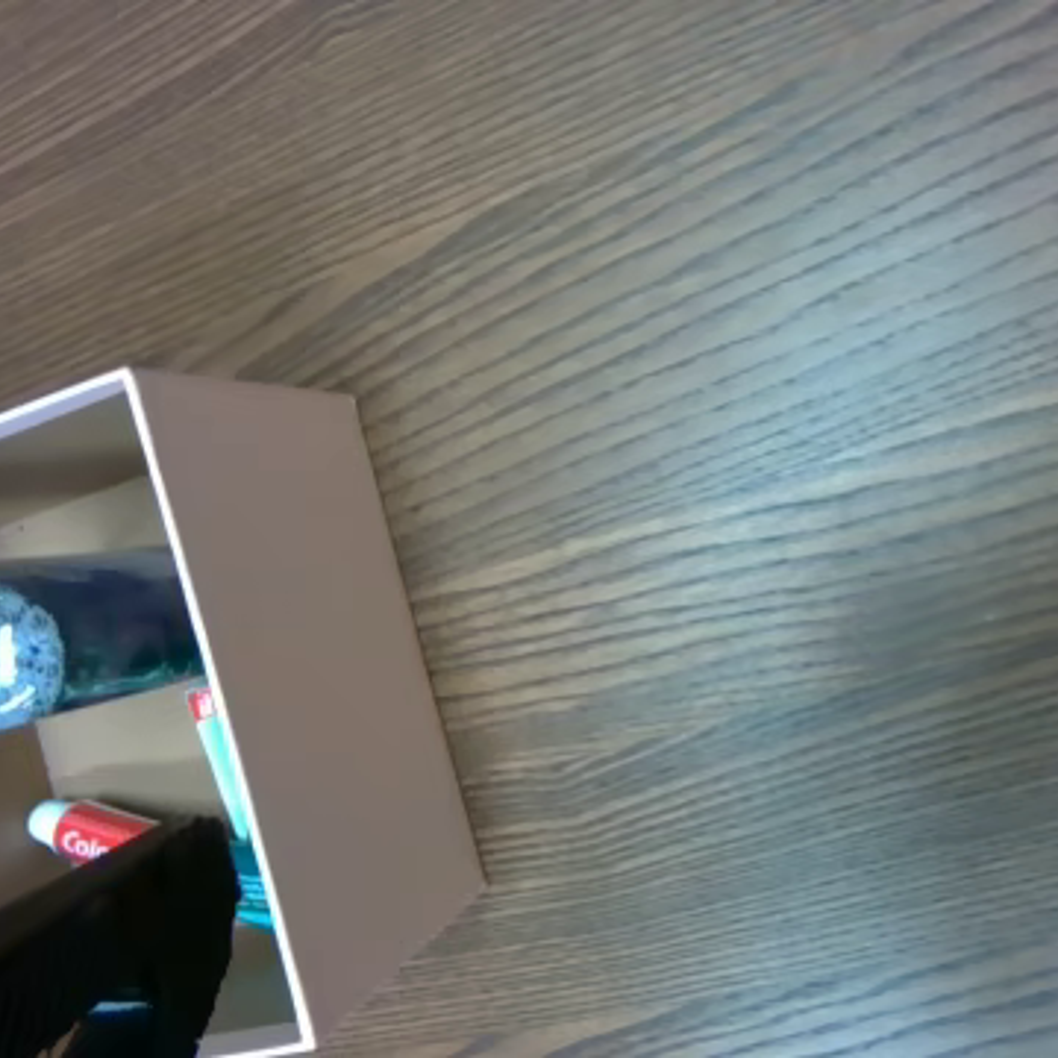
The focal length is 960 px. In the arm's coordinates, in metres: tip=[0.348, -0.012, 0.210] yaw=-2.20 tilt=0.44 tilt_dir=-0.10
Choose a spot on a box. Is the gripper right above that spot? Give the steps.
Box: pixel (207, 468)
Going straight down, the gripper lands at: (833, 598)
Gap right in the image ≈ -0.168 m
Gap up in the image ≈ 0.041 m
Image right, in the arm's axes = (cos(yaw), sin(yaw)) = (cos(-2.20), sin(-2.20)) = (-0.589, -0.808)
Image up, in the arm's axes = (-sin(yaw), cos(yaw)) = (0.808, -0.589)
Move = gap right * image right + gap up * image up = -0.168 * (-0.589, -0.808) + 0.041 * (0.808, -0.589) = (0.132, 0.112) m
New position = tip + move = (0.348, -0.012) + (0.132, 0.112) = (0.480, 0.100) m
Length of the move = sqrt(0.132^2 + 0.112^2) = 0.173 m
Lined up (within 0.02 m)? 0.173 >= 0.02, so no
